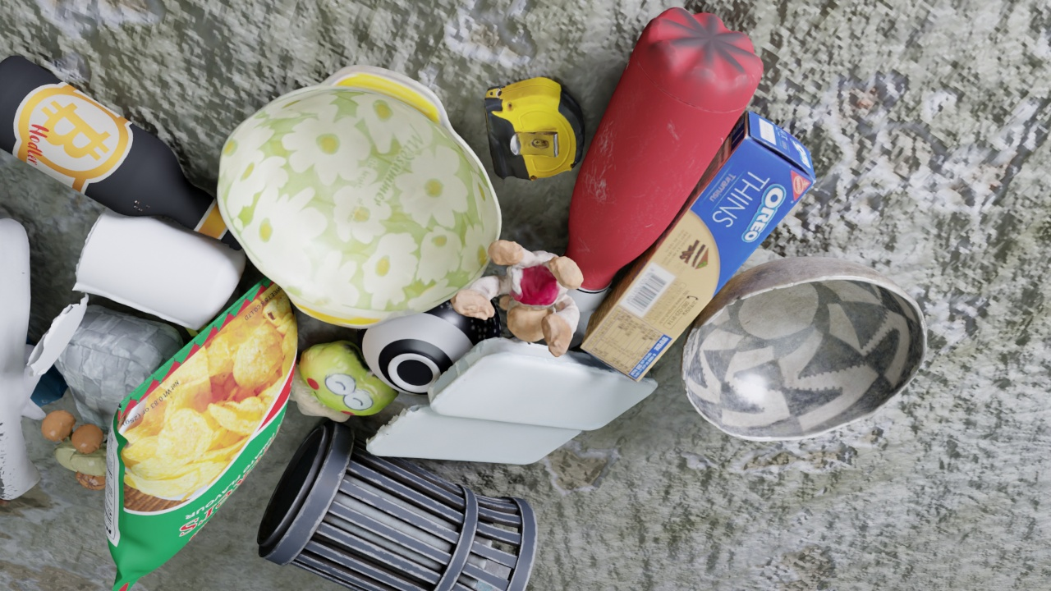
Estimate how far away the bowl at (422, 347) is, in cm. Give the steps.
Edge pixels: (367, 365), (500, 322)
Physical span across the line of sight ≈ 11.5 cm
Span in pixels = √((500 − 367)² + (365 − 322)²) = 140 px
Focal length ≈ 750 px
Depth = focal length × physical span / span in pixels = 750 × 11.5 / 140 = 61.6 cm
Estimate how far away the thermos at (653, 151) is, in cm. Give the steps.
Edge pixels: (747, 34), (581, 289)
Physical span across the line of sight ≈ 20.5 cm
Span in pixels = √((747 − 581)² + (289 − 34)²) = 304 px
Depth = focal length × physical span / span in pixels = 750 × 20.5 / 304 = 50.6 cm
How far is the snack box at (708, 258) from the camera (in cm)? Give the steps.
Edge pixels: (788, 132), (611, 367)
Physical span across the line of sight ≈ 21.1 cm
Span in pixels = √((788 − 611)² + (367 − 132)²) = 294 px
Depth = focal length × physical span / span in pixels = 750 × 21.1 / 294 = 53.8 cm
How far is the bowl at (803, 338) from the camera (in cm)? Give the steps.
Edge pixels: (683, 349), (926, 349)
Physical span across the line of sight ≈ 18.9 cm
Span in pixels = 926 − 683 = 243 px
Depth = focal length × physical span / span in pixels = 750 × 18.9 / 243 = 58.3 cm
